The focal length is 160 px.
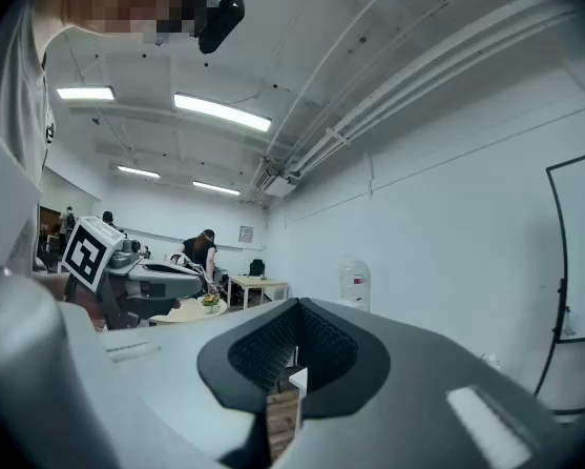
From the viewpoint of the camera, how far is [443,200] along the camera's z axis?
951mm

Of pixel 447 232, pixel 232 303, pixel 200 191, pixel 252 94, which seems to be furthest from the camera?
pixel 200 191

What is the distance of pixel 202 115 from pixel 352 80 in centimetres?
236.7

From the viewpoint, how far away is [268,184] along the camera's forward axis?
134.96 inches

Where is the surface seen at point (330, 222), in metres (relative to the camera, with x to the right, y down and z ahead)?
(0.574, -0.182, 2.366)

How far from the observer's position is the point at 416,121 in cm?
114.6

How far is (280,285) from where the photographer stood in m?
3.188

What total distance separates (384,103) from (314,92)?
1129 millimetres

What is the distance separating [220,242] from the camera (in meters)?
4.920

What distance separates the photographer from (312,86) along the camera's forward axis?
1598mm

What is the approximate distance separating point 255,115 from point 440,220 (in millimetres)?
2070

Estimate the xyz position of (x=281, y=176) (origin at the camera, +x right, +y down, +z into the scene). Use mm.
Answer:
(-218, -1157, 3036)

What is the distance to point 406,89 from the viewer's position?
32.35 inches

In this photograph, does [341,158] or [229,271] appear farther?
[229,271]

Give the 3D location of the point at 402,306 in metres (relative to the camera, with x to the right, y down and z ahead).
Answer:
(0.980, 0.668, 1.189)

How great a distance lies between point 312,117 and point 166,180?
14.704 feet

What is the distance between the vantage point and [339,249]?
6.870ft

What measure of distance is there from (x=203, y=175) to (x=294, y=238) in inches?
117.51

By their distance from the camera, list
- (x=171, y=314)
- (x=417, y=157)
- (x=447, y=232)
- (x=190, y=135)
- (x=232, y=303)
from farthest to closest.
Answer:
1. (x=232, y=303)
2. (x=190, y=135)
3. (x=417, y=157)
4. (x=171, y=314)
5. (x=447, y=232)

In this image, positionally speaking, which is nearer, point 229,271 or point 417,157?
point 417,157

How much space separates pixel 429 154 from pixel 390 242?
3.078 feet

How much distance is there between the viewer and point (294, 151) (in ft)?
8.607

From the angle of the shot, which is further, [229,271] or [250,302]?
[229,271]
